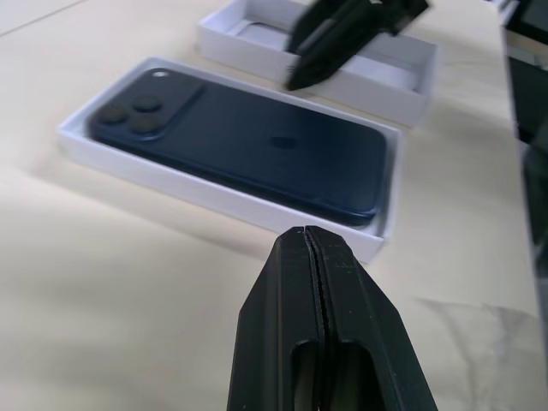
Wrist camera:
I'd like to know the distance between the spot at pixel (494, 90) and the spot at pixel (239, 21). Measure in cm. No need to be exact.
24 centimeters.
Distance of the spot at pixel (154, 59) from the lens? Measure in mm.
228 millimeters.
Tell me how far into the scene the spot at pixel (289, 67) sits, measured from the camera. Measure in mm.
246 millimeters.
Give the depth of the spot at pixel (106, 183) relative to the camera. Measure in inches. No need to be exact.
7 inches.
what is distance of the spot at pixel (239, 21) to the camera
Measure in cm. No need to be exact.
31 centimeters.
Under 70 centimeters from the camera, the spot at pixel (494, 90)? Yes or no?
Yes.
